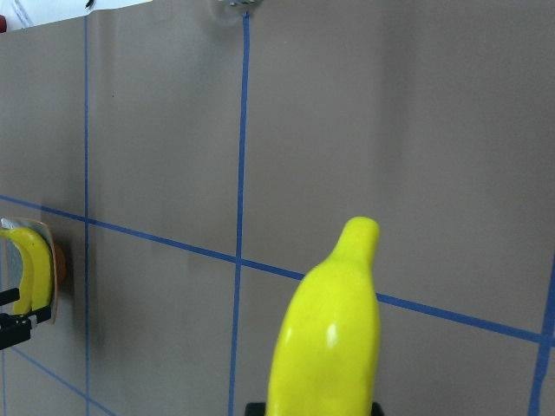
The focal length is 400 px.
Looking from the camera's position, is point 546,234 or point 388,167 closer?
point 546,234

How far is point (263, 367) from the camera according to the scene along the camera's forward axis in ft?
1.971

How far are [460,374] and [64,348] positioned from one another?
868 millimetres

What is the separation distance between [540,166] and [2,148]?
1.169 meters

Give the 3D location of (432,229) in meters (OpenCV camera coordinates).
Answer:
(0.173, 0.025, 0.448)

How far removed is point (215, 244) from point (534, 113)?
45.3cm

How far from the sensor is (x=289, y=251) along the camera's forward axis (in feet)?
1.830

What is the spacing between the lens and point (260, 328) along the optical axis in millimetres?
598

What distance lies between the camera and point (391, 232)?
0.474 m

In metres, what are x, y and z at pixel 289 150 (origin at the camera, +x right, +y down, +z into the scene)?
(0.016, -0.077, 0.544)

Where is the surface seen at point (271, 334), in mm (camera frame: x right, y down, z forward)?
(-9, 187, 586)

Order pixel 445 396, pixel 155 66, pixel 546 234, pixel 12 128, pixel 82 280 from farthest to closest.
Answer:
pixel 12 128
pixel 82 280
pixel 155 66
pixel 445 396
pixel 546 234

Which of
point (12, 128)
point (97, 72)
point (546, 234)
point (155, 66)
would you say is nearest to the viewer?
point (546, 234)

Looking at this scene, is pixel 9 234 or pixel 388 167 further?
pixel 9 234

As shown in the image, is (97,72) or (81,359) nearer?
(97,72)

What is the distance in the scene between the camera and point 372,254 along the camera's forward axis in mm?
149

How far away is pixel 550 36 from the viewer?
14.67 inches

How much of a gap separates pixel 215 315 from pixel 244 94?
0.350 meters

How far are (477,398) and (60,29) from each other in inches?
38.26

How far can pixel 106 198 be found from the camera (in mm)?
790

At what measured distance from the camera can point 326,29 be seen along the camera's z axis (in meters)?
0.497

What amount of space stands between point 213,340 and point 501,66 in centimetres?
55.0

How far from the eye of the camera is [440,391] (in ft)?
1.503
